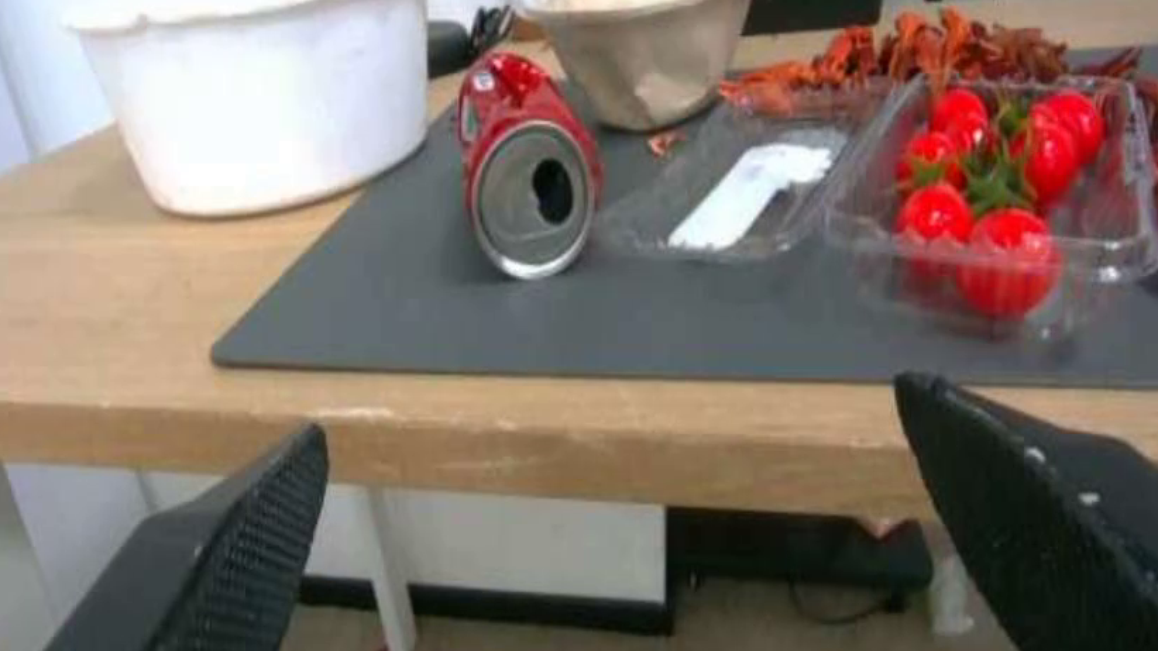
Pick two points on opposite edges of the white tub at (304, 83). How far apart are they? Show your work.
Physical size ~ 18.6 cm
Edges: (119, 126), (425, 56)
Size in the image = sqrt((425 - 119)**2 + (126 - 56)**2) = 314 px
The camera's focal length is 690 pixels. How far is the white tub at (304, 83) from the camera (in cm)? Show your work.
Distance = focal length * physical size / size in the image = 690 * 18.6 / 314 = 40.9 cm
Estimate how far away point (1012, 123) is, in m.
0.297
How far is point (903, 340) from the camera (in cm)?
24.2
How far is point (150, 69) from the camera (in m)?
0.372
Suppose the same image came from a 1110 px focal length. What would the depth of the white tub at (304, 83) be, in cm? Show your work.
Distance = focal length * physical size / size in the image = 1110 * 18.6 / 314 = 65.8 cm
